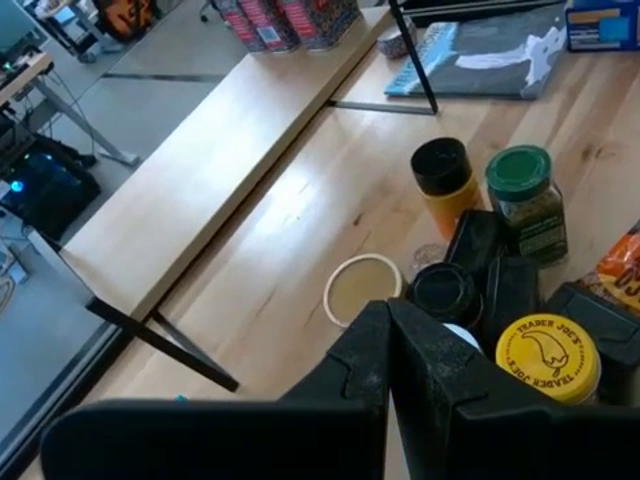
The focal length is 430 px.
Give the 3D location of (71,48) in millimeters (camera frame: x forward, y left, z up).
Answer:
(4787, 2689, 2073)

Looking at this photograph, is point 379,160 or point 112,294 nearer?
point 112,294

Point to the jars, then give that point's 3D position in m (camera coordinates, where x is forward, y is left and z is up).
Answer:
(446, 291), at (0.270, -0.080, -0.033)

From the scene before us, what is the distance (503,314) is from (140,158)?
10.143 ft

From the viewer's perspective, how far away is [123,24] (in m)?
4.599

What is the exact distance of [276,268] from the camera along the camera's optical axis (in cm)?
51.8

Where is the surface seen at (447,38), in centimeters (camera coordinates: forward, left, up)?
(62.3, -18.7, 29.6)

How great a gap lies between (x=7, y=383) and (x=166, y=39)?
359.3 centimetres

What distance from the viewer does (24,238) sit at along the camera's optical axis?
3074 millimetres

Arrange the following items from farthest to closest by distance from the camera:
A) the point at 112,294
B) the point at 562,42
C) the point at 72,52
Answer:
the point at 72,52 > the point at 562,42 > the point at 112,294

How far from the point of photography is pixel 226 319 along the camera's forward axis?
511 millimetres

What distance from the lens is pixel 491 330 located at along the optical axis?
264 mm

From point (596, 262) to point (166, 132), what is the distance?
3.079 meters

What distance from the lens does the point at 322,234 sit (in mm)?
517

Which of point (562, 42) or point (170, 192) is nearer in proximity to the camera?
point (170, 192)

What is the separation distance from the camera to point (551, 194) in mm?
296

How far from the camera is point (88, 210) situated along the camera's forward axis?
115.70 inches

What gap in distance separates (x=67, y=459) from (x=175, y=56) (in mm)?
4474
